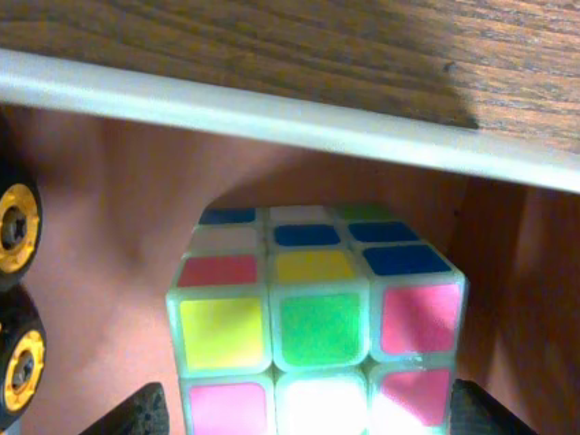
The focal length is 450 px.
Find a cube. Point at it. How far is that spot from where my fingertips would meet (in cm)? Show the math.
Where the fingertips would meet: pixel (296, 407), depth ≈ 9.5 cm
Cube: pixel (417, 282), depth ≈ 8.7 cm
Forward = object depth - fingertip depth = 8.7 - 9.5 = -0.8 cm
Right of the fingertips ≈ 2.4 cm
Down from the fingertips ≈ -2.7 cm
Distance = √(forward² + right² + down²) = √((-0.8)² + 2.4² + (-2.7)²) = 3.7 cm
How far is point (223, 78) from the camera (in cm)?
12.0
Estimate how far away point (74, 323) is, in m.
0.141
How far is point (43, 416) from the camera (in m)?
0.151
